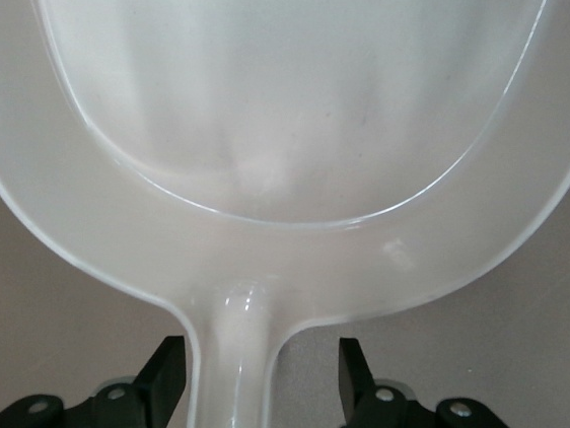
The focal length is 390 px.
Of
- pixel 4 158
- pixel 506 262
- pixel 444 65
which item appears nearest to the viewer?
pixel 4 158

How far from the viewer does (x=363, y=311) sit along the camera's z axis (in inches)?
5.17

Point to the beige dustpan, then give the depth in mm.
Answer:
(302,126), 172 mm

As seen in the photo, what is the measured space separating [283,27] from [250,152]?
5.3cm

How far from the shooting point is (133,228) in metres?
0.16

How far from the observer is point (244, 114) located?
0.563 feet

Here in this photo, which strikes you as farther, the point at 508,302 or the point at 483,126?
the point at 508,302

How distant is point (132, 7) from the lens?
0.16 metres

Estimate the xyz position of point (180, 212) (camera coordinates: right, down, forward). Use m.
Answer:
(-0.047, -0.001, 0.176)

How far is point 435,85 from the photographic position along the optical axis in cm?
16.1

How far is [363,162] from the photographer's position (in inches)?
6.84

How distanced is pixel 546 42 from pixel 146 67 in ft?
0.51

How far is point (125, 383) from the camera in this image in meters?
0.12

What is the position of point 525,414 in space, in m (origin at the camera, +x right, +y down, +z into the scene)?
(0.133, 0.110, 0.212)

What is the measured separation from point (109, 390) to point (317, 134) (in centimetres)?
12.4

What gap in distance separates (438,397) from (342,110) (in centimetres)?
16.4

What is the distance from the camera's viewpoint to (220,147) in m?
0.18

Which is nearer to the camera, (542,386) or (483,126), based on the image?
(483,126)
